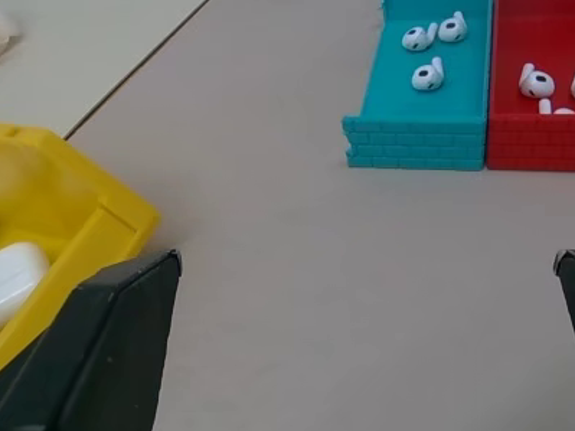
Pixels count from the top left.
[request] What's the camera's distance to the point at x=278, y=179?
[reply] 30.9 cm
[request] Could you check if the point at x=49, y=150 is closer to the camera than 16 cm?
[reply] no
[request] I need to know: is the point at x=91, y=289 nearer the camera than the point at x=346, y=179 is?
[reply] yes
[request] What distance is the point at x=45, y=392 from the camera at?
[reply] 6.0 cm
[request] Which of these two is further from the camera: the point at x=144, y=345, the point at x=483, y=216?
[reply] the point at x=483, y=216
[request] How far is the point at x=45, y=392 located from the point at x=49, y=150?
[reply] 20.8 cm
